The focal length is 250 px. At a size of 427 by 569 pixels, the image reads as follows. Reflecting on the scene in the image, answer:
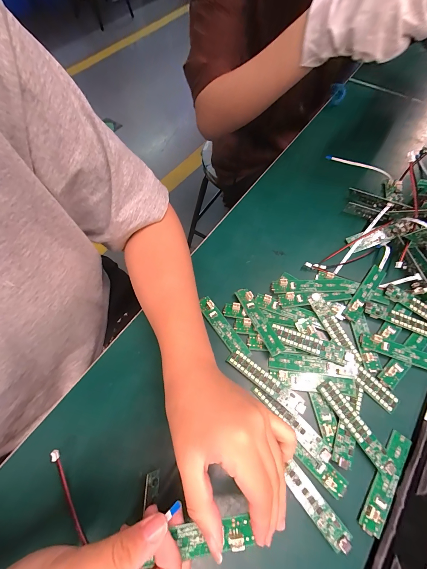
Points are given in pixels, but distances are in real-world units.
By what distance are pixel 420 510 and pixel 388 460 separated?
0.035 metres

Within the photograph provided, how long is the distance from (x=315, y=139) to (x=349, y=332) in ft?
1.046

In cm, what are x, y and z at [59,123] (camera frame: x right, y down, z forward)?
(-11.5, -12.0, 18.7)

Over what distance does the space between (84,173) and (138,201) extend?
0.058 meters

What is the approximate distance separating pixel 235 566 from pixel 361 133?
0.560 m

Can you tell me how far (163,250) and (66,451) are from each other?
211 mm

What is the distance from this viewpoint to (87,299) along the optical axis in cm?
27.0

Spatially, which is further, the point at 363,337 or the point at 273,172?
the point at 273,172

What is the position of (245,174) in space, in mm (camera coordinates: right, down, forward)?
(79, -271, 619)

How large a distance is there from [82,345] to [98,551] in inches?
7.72

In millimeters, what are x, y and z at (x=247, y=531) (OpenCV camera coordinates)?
(22, 164, 166)

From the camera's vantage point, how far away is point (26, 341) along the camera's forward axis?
0.218m

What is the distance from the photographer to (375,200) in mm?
325

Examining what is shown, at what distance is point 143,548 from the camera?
0.469 feet

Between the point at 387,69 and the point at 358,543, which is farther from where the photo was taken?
the point at 387,69

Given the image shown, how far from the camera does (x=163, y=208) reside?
275 millimetres

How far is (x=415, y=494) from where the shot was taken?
0.207 m

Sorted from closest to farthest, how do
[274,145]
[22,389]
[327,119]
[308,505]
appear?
[308,505]
[22,389]
[327,119]
[274,145]

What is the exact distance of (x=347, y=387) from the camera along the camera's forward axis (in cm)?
24.6

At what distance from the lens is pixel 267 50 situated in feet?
0.885

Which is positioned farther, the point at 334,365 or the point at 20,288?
the point at 334,365

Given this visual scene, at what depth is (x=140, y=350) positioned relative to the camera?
27.7 centimetres

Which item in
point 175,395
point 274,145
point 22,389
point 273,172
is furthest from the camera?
point 274,145
